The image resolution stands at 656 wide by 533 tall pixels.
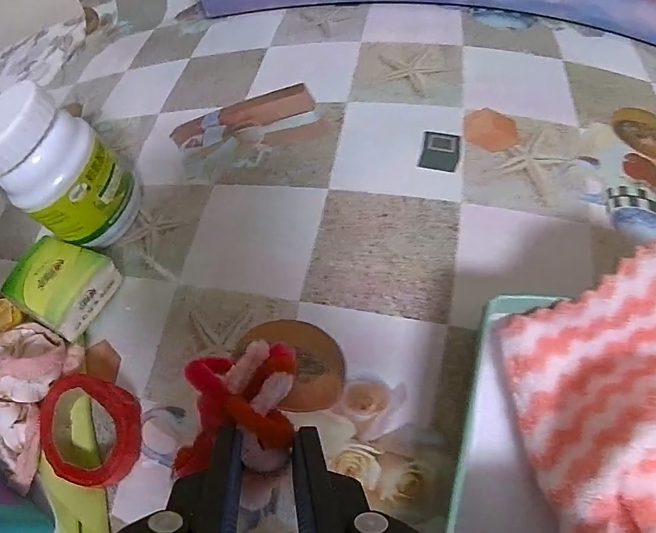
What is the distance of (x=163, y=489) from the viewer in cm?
16.8

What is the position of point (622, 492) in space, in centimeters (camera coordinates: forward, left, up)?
(10.4, -9.9, -6.7)

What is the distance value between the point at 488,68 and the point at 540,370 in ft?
0.600

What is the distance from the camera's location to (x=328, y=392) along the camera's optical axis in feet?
0.577

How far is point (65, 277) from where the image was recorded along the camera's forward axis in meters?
0.198

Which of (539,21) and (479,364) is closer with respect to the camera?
(479,364)

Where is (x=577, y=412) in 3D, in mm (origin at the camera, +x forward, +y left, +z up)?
(134, -92, -48)

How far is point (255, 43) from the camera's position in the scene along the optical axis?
0.291 metres

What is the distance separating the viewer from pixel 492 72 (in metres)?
0.234

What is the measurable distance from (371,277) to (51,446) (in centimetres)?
17.3

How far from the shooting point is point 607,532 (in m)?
0.103

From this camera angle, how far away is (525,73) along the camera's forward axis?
9.07 inches

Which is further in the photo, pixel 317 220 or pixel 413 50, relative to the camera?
pixel 413 50

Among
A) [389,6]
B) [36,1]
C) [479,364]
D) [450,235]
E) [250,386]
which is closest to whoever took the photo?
[250,386]

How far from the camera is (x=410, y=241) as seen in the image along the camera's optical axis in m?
0.198

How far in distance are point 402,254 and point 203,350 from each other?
101 millimetres

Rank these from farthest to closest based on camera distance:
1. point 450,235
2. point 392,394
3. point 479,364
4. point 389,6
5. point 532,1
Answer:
point 389,6, point 532,1, point 450,235, point 392,394, point 479,364

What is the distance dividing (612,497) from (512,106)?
0.197 meters

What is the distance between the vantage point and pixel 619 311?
0.432 feet

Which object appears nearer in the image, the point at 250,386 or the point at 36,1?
the point at 250,386

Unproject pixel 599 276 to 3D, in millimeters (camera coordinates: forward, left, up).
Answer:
(173, -125, 0)

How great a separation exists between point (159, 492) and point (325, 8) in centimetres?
33.6

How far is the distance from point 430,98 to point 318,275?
4.85 inches
